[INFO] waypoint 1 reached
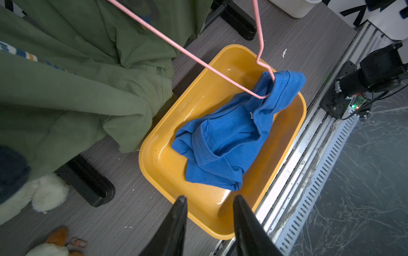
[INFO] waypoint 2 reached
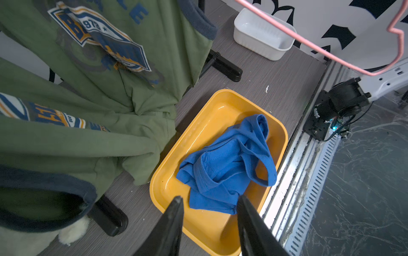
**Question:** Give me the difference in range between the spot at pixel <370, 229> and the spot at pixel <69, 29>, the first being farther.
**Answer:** 14.6 centimeters

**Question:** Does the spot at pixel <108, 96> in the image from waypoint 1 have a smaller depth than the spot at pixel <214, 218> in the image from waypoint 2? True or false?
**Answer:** True

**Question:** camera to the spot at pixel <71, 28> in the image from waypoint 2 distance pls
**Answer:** 25.3 centimeters

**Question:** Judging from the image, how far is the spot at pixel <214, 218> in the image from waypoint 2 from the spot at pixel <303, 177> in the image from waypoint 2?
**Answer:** 29.1 centimeters

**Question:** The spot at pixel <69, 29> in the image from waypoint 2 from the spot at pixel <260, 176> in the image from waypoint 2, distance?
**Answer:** 51.7 centimeters

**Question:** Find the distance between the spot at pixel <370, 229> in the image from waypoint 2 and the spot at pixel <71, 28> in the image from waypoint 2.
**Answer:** 83.3 centimeters

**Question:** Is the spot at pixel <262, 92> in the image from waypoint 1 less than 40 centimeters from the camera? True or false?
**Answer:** True

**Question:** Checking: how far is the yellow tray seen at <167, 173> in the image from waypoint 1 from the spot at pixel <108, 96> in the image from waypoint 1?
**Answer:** 21.3 centimeters

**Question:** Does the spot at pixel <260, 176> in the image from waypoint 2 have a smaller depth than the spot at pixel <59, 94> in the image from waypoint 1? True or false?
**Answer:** False

